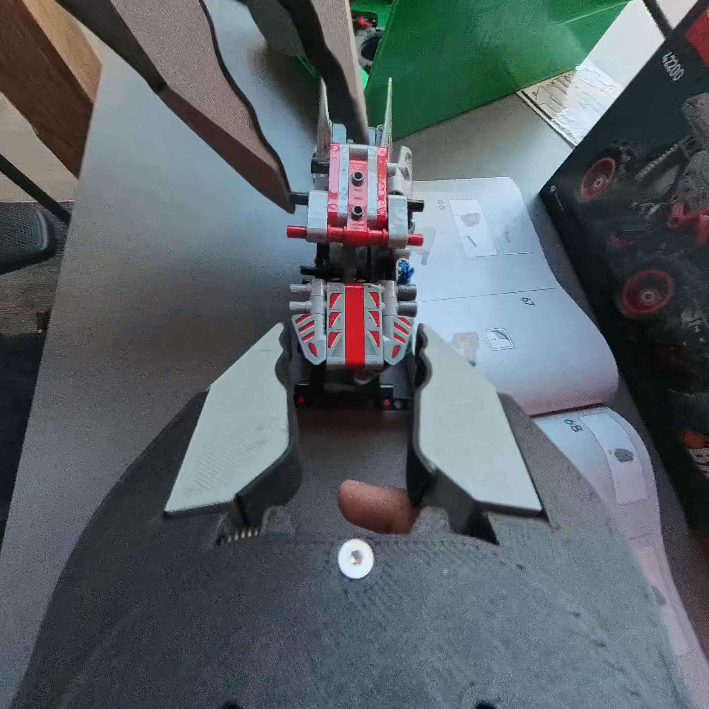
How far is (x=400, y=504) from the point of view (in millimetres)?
102

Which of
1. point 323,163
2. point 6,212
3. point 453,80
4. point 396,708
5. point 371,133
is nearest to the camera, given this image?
point 396,708

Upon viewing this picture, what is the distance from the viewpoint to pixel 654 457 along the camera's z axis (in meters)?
0.194

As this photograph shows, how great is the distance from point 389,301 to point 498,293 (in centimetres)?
11.8

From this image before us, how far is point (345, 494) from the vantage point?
0.111 meters

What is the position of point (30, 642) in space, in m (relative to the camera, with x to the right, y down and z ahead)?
(-0.152, 0.135, 0.140)

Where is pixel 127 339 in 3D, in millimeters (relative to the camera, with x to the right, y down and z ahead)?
(-142, -9, 186)

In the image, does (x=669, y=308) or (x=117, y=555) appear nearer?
(x=117, y=555)

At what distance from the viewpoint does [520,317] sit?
0.651 feet

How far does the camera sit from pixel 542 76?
0.292 m

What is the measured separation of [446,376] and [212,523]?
0.249 feet

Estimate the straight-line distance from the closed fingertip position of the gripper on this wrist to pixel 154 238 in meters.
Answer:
0.165

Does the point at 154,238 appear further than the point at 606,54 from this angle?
No

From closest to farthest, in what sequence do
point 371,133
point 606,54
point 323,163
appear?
point 323,163
point 371,133
point 606,54

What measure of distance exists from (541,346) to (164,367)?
0.234m

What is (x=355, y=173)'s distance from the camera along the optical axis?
12.9cm

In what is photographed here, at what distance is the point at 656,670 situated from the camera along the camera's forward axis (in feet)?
0.137

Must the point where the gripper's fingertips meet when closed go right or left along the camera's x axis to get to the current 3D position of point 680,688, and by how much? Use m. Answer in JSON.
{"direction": "right", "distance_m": 0.045}

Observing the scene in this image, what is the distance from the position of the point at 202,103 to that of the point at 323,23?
56mm

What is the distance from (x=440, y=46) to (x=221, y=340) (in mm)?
242

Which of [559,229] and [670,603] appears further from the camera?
[559,229]

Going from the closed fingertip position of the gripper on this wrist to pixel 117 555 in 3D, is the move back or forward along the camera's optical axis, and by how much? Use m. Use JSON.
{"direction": "back", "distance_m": 0.099}

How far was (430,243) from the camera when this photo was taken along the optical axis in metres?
0.224

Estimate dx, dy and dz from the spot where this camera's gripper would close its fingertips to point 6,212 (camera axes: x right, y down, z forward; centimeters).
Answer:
(-34.5, -12.7, 14.3)

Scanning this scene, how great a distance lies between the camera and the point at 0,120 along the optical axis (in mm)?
1174

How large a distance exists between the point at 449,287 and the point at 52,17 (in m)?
1.081

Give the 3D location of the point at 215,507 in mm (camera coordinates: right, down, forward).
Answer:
(-28, 32, 61)
